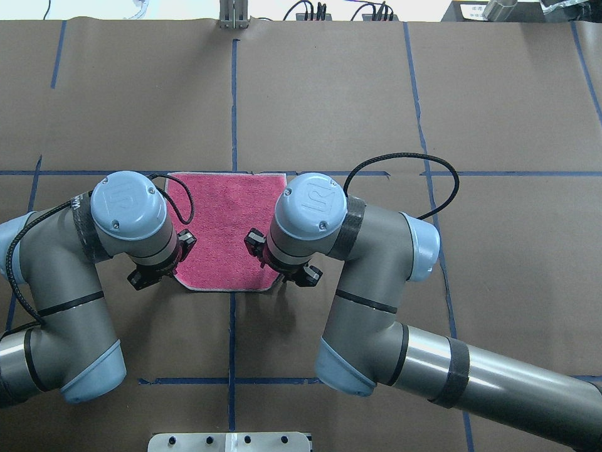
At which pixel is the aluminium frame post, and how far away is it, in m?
(233, 14), 0.991 m
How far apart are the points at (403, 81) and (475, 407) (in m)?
0.728
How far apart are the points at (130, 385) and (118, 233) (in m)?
0.384
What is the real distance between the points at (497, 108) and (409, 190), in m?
0.296
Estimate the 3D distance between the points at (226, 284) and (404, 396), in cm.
36.2
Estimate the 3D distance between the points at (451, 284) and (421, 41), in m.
0.574
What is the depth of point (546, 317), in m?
0.797
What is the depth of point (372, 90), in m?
0.974
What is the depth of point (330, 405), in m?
0.741
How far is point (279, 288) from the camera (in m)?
0.814
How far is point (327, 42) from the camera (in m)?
1.021
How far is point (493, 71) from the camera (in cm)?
99.0
